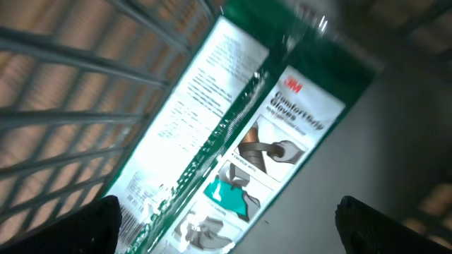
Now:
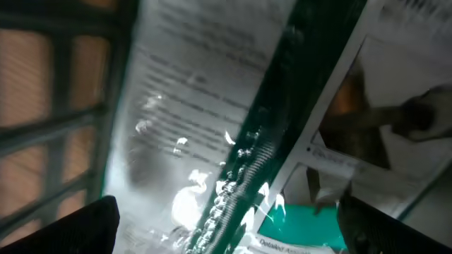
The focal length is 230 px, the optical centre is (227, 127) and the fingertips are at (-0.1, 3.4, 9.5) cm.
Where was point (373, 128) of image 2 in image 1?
[259, 151]
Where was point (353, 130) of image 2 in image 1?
[251, 150]
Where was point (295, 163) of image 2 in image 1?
[226, 159]
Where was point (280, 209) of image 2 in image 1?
[215, 182]
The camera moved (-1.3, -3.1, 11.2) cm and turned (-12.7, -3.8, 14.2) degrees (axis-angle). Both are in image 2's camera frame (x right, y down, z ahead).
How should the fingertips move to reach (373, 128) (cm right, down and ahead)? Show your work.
In image 1: (259, 151)
Lens distortion: small
Without the rotation = (259, 151) rotated by (12.7, 3.8, -14.2) degrees = (273, 90)
Shift in x = 273 − 373 = -100 px
Pixels from centre = 273 − 227 = 46 px
Depth = (focal length × move right − pixels from centre × move ahead) / shift = (230 × (-1.3) − 46 × 11.2) / (-100) = (-299 − 515.2) / (-100) = -814.2 / (-100) = 8.1 cm
Right of the camera = (x − centre x) × depth / focal length = (373 − 227) × 8.1 / 230 = 5.1 cm
Down from the camera = (y − centre y) × depth / focal length = (128 − 127) × 8.1 / 230 = 0.0 cm
From the fingertips = (right, down, depth) − fingertips = (5.1, 0.0, 8.1) − (-0.1, 3.4, 9.5) = (5.2, -3.4, -1.4) cm
If I closed now, would that point be between the fingertips? no
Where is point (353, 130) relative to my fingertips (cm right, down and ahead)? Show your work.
In image 1: (251, 150)
Lens distortion: small
Without the rotation = (251, 150) rotated by (12.7, 3.8, -14.2) degrees = (265, 91)
Shift in x = 265 − 353 = -88 px
Pixels from centre = 265 − 227 = 38 px
Depth = (focal length × move right − pixels from centre × move ahead) / shift = (230 × (-1.3) − 38 × 11.2) / (-88) = (-299 − 425.6) / (-88) = -724.6 / (-88) = 8.2 cm
Right of the camera = (x − centre x) × depth / focal length = (353 − 227) × 8.2 / 230 = 4.5 cm
Down from the camera = (y − centre y) × depth / focal length = (130 − 127) × 8.2 / 230 = 0.1 cm
From the fingertips = (right, down, depth) − fingertips = (4.5, 0.1, 8.2) − (-0.1, 3.4, 9.5) = (4.6, -3.3, -1.3) cm
If I closed now, would that point be between the fingertips? no
